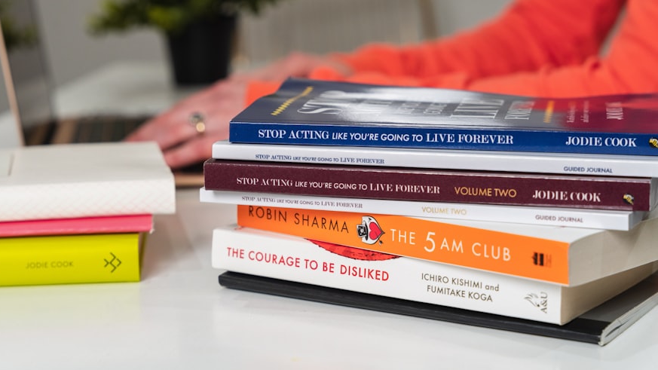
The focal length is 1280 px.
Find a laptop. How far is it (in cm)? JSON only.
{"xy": [26, 31], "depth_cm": 110.5}
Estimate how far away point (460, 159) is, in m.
0.664
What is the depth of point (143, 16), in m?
1.321
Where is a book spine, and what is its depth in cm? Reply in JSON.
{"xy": [429, 186], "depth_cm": 66.6}
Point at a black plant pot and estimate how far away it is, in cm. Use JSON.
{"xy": [203, 50], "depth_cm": 135.8}
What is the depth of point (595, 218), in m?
0.649
